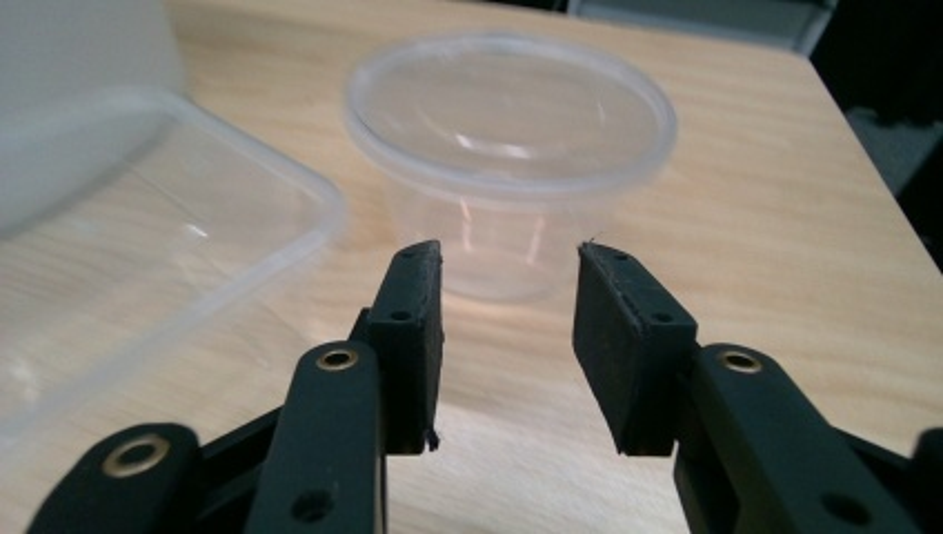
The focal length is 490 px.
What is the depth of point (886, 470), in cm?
6.0
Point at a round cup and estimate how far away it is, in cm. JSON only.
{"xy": [525, 194], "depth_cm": 13.8}
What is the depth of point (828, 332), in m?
0.193
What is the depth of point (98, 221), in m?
0.214
